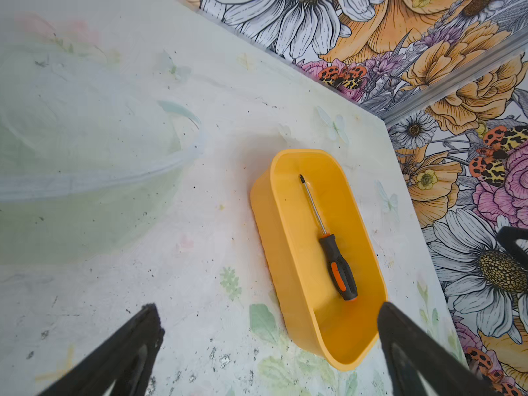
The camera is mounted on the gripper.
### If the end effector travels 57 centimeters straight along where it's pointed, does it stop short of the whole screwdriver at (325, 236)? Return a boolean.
false

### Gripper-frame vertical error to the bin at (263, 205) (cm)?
down by 5.3 centimeters

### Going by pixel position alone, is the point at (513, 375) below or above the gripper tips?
below

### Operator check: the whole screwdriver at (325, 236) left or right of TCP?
right

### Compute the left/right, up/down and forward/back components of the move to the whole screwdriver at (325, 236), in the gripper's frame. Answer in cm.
right by 9.5 centimeters, down by 14.1 centimeters and forward by 23.9 centimeters

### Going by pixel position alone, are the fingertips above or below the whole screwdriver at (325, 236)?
below

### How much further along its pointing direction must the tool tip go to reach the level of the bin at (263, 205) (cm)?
18.2 centimeters

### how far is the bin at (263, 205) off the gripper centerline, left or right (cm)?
left by 0.7 centimeters

